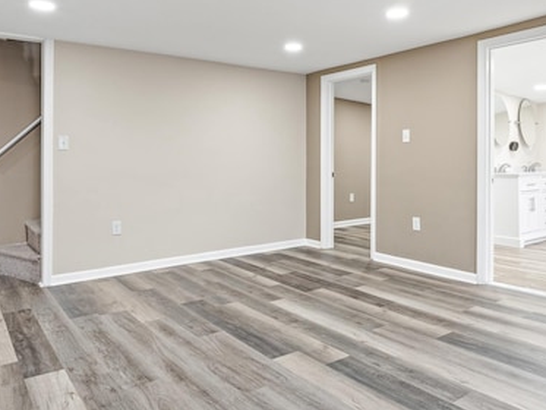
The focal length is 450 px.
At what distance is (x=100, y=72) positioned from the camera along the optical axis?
3.95m

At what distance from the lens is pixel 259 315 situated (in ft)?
10.1

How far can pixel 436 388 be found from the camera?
7.09 feet

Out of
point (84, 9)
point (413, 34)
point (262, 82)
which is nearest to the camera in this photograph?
point (84, 9)

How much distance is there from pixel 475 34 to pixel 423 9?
3.04ft

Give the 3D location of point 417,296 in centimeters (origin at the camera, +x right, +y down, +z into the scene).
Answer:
(111, 70, 356)

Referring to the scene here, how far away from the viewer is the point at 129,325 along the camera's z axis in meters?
2.89

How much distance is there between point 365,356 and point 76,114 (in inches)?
121

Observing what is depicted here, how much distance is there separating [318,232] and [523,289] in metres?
2.27

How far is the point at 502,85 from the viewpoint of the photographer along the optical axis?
6108mm

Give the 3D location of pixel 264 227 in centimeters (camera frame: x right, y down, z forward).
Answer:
(-11, 25, 522)

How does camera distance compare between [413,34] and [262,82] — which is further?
[262,82]

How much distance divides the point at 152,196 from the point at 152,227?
302mm

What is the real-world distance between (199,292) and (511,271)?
300cm

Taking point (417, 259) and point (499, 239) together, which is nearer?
point (417, 259)

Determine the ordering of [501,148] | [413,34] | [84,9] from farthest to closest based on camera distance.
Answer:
[501,148] → [413,34] → [84,9]

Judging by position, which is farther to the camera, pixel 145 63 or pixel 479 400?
pixel 145 63

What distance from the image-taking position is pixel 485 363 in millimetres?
2428

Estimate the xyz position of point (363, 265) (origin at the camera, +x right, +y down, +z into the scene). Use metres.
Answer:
(0.90, 0.60, 4.57)

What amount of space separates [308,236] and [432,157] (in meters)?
1.95

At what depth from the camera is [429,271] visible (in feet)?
14.0

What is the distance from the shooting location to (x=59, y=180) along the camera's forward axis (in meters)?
3.78

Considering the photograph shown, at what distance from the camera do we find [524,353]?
2.57 metres
